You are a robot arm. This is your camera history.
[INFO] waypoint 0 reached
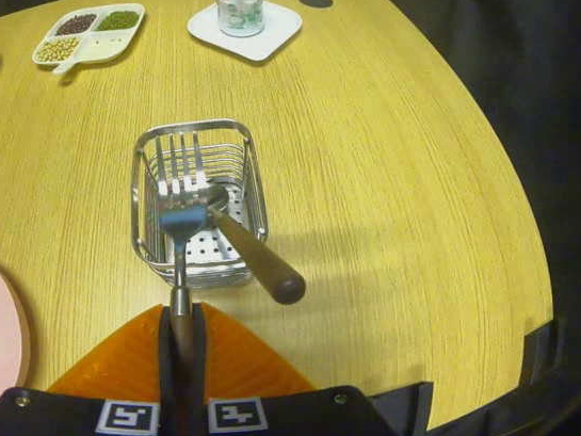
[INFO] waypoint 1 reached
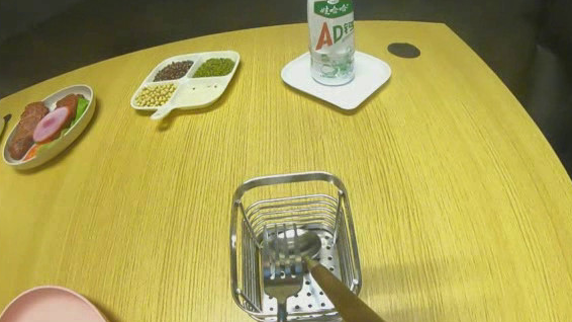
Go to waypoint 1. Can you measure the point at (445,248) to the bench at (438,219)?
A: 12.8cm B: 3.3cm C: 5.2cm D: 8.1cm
B
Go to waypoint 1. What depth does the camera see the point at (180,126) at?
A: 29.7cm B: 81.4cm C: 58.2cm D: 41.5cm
D
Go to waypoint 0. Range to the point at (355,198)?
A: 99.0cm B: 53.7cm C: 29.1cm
C
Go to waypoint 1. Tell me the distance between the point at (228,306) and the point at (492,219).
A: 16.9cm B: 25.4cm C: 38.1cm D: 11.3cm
B
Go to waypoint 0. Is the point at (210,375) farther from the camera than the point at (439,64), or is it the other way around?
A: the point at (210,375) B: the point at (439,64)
B
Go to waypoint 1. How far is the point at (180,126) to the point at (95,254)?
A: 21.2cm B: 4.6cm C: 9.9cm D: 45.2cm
A
